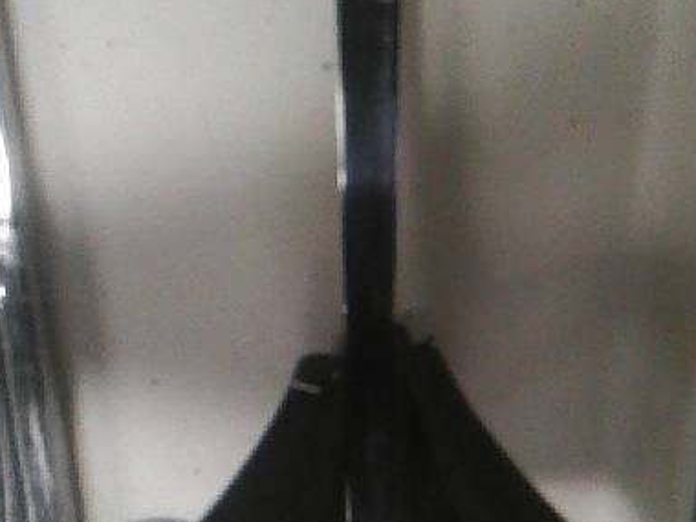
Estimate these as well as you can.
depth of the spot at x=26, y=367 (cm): 12.5
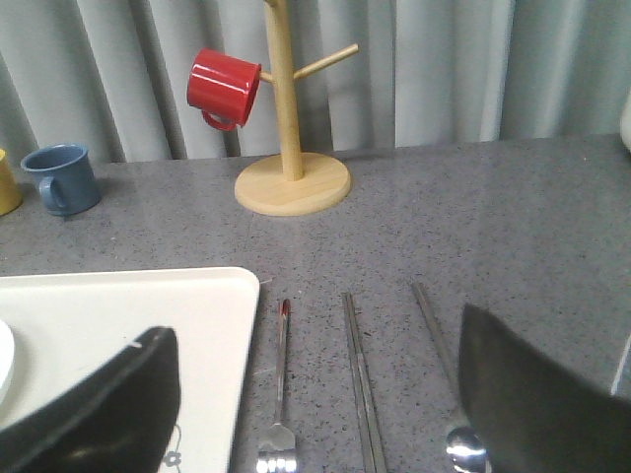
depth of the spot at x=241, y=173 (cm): 63.2
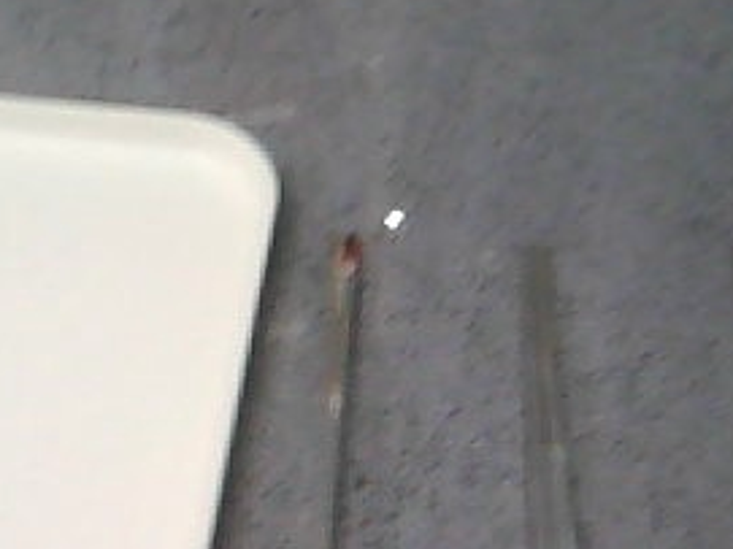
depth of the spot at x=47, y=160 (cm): 42.2
